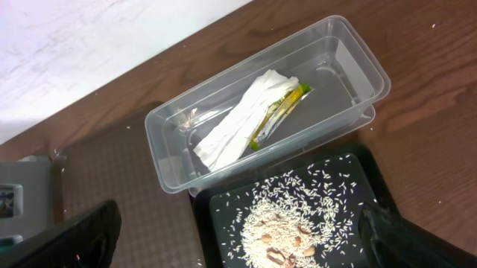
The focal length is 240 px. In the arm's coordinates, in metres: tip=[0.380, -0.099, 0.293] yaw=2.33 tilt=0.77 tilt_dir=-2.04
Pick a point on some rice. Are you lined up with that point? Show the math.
Rice: at (290, 228)
Spot straight below the gripper: (296, 209)
Error right in the image ~ -0.011 m
Error up in the image ~ -0.027 m
Image right, in the arm's axes = (cos(yaw), sin(yaw)) = (cos(2.33), sin(2.33)) = (-0.688, 0.725)
Image up, in the arm's axes = (-sin(yaw), cos(yaw)) = (-0.725, -0.688)
Move = error right * image right + error up * image up = -0.011 * (-0.688, 0.725) + (-0.027) * (-0.725, -0.688) = (0.027, 0.011) m
Target = tip + move = (0.380, -0.099) + (0.027, 0.011) = (0.407, -0.088) m
Length of the move = sqrt(0.027**2 + 0.011**2) = 0.029 m
Lined up (within 0.02 m)? 0.029 >= 0.02, so no
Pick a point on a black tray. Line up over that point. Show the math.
Black tray: at (223, 222)
Spot straight below the gripper: (296, 209)
Error right in the image ~ -0.118 m
Error up in the image ~ -0.024 m
Image right, in the arm's axes = (cos(yaw), sin(yaw)) = (cos(2.33), sin(2.33)) = (-0.688, 0.725)
Image up, in the arm's axes = (-sin(yaw), cos(yaw)) = (-0.725, -0.688)
Move = error right * image right + error up * image up = -0.118 * (-0.688, 0.725) + (-0.024) * (-0.725, -0.688) = (0.099, -0.069) m
Target = tip + move = (0.380, -0.099) + (0.099, -0.069) = (0.479, -0.168) m
Length of the move = sqrt(0.099**2 + (-0.069)**2) = 0.121 m
Already lined up (within 0.02 m)? 0.121 >= 0.02, so no
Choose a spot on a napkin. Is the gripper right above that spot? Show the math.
Napkin: at (238, 122)
Spot straight below the gripper: (296, 209)
Error right in the image ~ -0.085 m
Error up in the image ~ 0.139 m
Image right, in the arm's axes = (cos(yaw), sin(yaw)) = (cos(2.33), sin(2.33)) = (-0.688, 0.725)
Image up, in the arm's axes = (-sin(yaw), cos(yaw)) = (-0.725, -0.688)
Move = error right * image right + error up * image up = -0.085 * (-0.688, 0.725) + 0.139 * (-0.725, -0.688) = (-0.042, -0.157) m
Target = tip + move = (0.380, -0.099) + (-0.042, -0.157) = (0.338, -0.256) m
Length of the move = sqrt((-0.042)**2 + (-0.157)**2) = 0.163 m
Lined up (within 0.02 m)? 0.163 >= 0.02, so no
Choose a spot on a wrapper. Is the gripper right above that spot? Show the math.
Wrapper: at (282, 112)
Spot straight below the gripper: (296, 209)
Error right in the image ~ -0.012 m
Error up in the image ~ 0.148 m
Image right, in the arm's axes = (cos(yaw), sin(yaw)) = (cos(2.33), sin(2.33)) = (-0.688, 0.725)
Image up, in the arm's axes = (-sin(yaw), cos(yaw)) = (-0.725, -0.688)
Move = error right * image right + error up * image up = -0.012 * (-0.688, 0.725) + 0.148 * (-0.725, -0.688) = (-0.099, -0.111) m
Target = tip + move = (0.380, -0.099) + (-0.099, -0.111) = (0.281, -0.210) m
Length of the move = sqrt((-0.099)**2 + (-0.111)**2) = 0.149 m
Lined up (within 0.02 m)? 0.149 >= 0.02, so no
